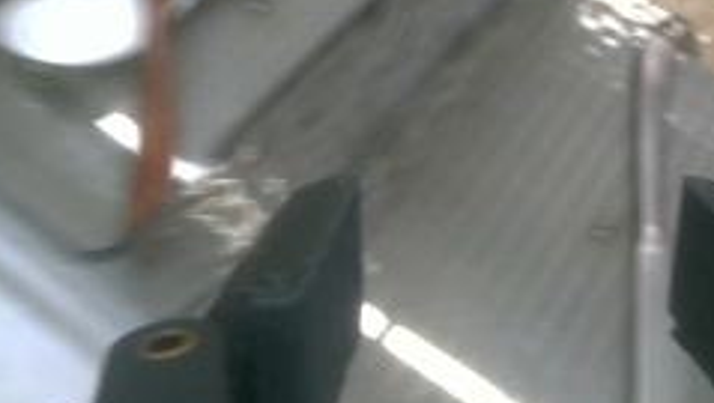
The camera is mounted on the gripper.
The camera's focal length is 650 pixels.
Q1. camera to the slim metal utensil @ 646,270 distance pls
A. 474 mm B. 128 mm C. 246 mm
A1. C

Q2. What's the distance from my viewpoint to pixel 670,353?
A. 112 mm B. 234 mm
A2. B

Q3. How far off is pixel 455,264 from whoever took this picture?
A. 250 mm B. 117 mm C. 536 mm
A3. A

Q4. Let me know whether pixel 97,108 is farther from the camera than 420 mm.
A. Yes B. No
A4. B

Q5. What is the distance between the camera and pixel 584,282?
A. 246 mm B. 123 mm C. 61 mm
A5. A

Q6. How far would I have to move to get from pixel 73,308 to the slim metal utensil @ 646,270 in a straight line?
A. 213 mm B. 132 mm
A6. A

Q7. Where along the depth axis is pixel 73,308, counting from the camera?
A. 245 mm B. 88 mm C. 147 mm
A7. A

